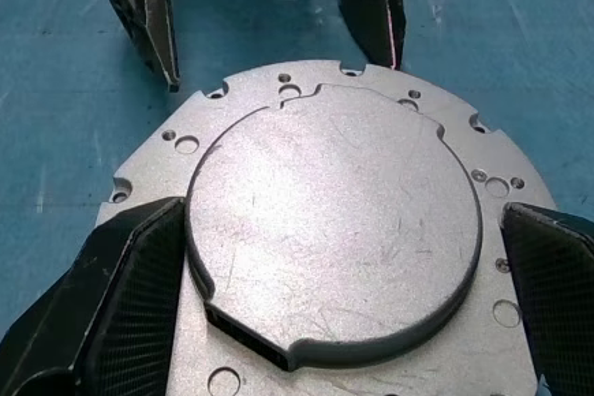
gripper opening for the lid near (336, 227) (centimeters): 5.3
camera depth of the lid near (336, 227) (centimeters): 9.6
